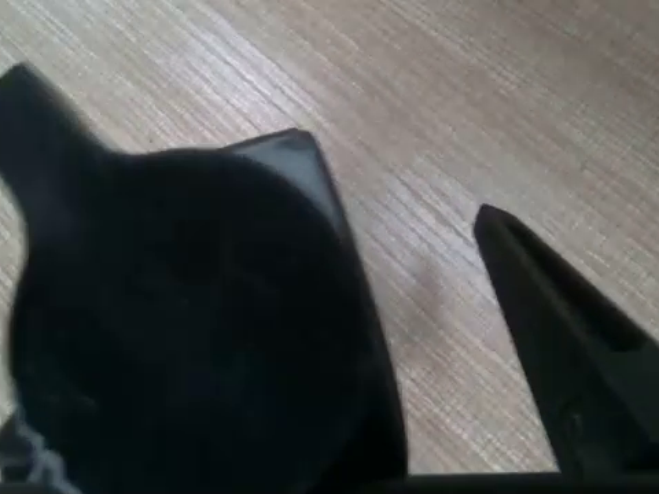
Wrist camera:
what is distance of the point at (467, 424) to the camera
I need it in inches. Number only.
6.0
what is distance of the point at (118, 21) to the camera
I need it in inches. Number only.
7.4
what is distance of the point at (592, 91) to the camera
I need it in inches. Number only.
6.7
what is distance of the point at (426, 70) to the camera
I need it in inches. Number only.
6.9
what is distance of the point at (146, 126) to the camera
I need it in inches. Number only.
7.0
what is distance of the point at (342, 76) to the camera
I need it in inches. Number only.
6.9
